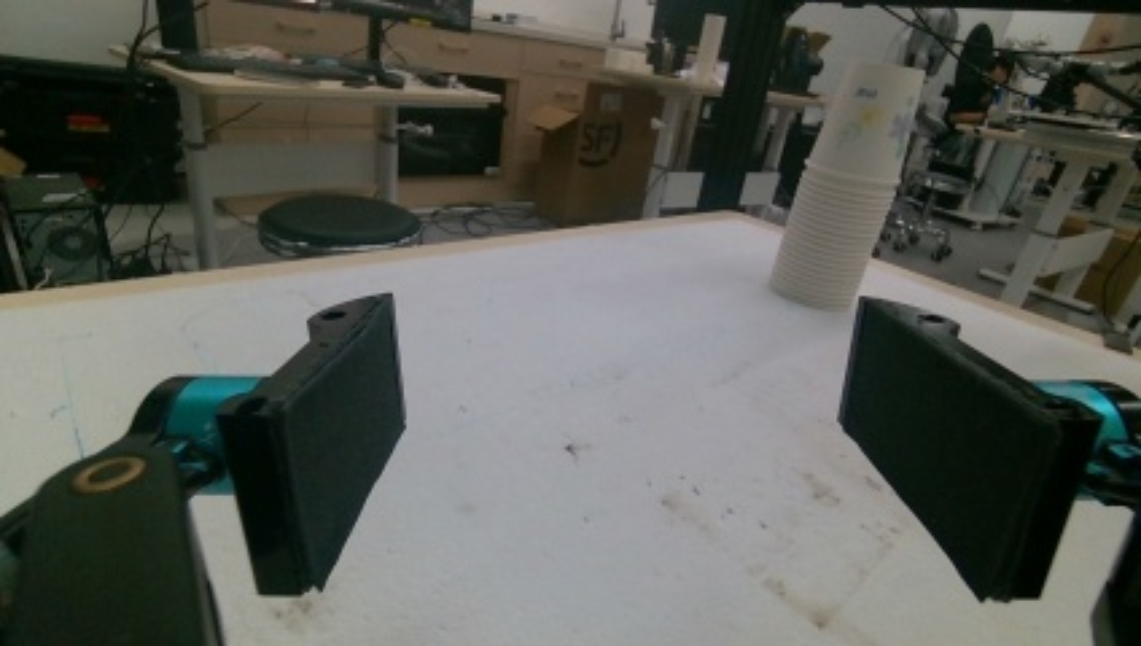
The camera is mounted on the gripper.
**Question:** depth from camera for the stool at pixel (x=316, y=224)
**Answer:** around 111.9 cm

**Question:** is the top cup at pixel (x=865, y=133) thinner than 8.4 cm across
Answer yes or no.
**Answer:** yes

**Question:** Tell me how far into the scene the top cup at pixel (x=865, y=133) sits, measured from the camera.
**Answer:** around 42.9 cm

